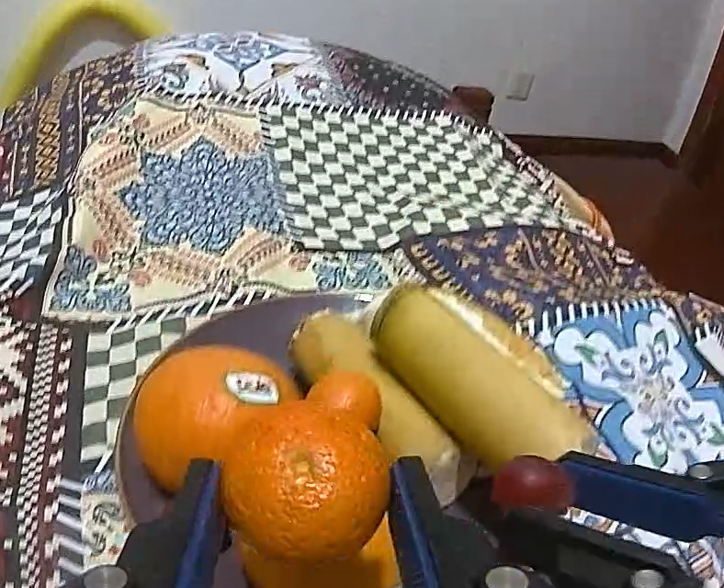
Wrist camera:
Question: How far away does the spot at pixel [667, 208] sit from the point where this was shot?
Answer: approx. 1839 mm

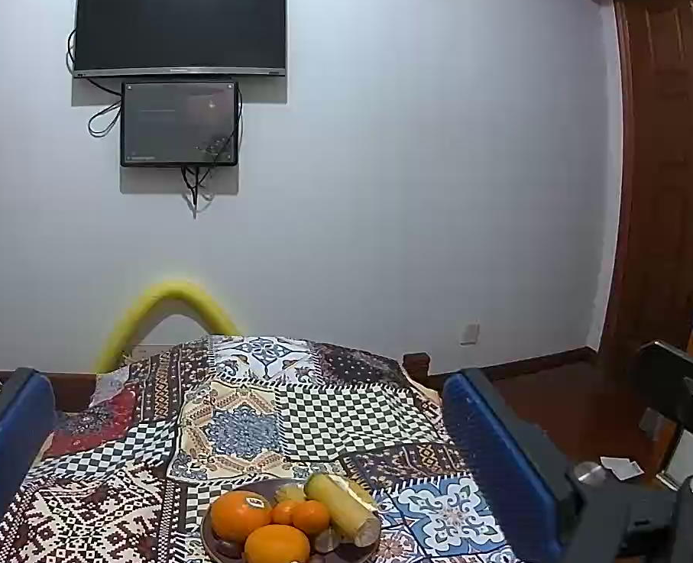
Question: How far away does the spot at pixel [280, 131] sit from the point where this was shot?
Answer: approx. 1580 mm

